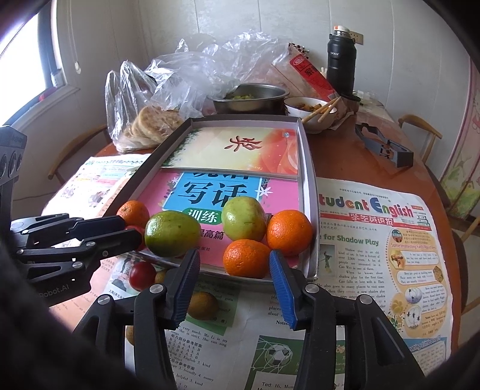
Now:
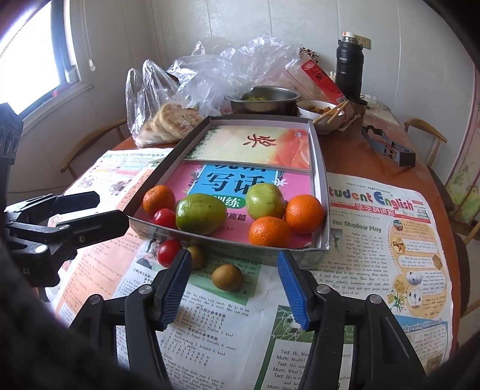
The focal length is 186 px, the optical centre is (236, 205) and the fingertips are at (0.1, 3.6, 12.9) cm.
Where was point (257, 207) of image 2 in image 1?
[232, 227]
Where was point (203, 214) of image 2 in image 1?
[172, 237]
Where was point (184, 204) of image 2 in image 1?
[152, 224]
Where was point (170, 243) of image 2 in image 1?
[142, 265]
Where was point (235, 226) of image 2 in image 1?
[212, 246]
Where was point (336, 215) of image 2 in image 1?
[328, 228]
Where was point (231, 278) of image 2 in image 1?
[206, 306]
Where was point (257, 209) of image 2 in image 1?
[232, 230]
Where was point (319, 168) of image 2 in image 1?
[308, 174]
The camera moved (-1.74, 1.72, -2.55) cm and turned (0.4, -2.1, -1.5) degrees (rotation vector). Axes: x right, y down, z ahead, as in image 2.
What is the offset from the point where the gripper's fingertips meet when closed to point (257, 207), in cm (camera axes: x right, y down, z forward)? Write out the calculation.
In image 1: (232, 227)
Lens distortion: small
Without the rotation = (232, 227) rotated by (-0.4, 2.1, 1.5) degrees = (238, 228)
Parallax in y = 228 - 207 = 21 px
Pixels from centre = 228 - 205 = 23 px
Depth = (focal length · move down - pixels from centre · move ahead) / parallax = (186 · 1.72 - 23 · (-2.55)) / 21 = (319.92 - (-58.65)) / 21 = 378.57 / 21 = 18.0 cm
Right of the camera = (x - centre x) · depth / focal length = (257 - 236) · 18.0 / 186 = 2.0 cm
Down from the camera = (y - centre y) · depth / focal length = (207 - 205) · 18.0 / 186 = 0.2 cm
Offset = (right, down, depth) - fingertips = (2.0, 0.2, 18.0) - (0.1, 3.6, 12.9) = (1.9, -3.4, 5.1) cm
Between the fingers? no
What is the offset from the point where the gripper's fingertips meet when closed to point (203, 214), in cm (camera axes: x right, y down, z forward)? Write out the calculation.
In image 1: (172, 237)
Lens distortion: too large to triangulate
Depth by eye ≈ 17.5 cm
Right of the camera = (x - centre x) · depth / focal length = (203 - 236) · 17.5 / 186 = -3.1 cm
Down from the camera = (y - centre y) · depth / focal length = (214 - 205) · 17.5 / 186 = 0.8 cm
Offset = (right, down, depth) - fingertips = (-3.1, 0.8, 17.5) - (0.1, 3.6, 12.9) = (-3.2, -2.8, 4.6) cm
Between the fingers? no
